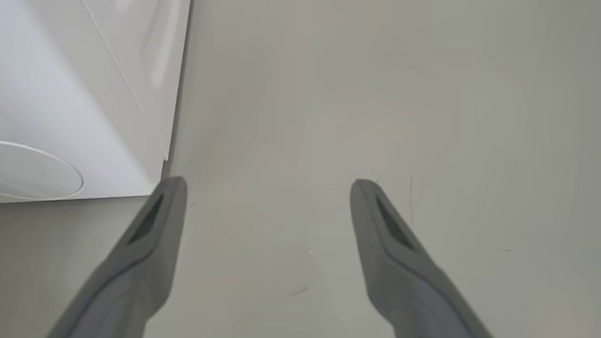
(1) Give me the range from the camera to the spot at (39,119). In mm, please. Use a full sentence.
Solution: The distance from the camera to the spot at (39,119) is 258 millimeters.
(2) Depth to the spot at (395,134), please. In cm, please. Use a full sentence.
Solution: The depth of the spot at (395,134) is 42.4 centimeters.
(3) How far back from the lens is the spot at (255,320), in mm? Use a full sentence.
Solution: The depth of the spot at (255,320) is 343 millimeters.
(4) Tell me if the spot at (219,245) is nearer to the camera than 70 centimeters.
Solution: yes
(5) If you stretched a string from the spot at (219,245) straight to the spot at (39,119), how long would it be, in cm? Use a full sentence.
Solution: A straight line from the spot at (219,245) to the spot at (39,119) would be 18.3 centimeters long.
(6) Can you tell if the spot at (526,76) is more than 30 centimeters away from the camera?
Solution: yes
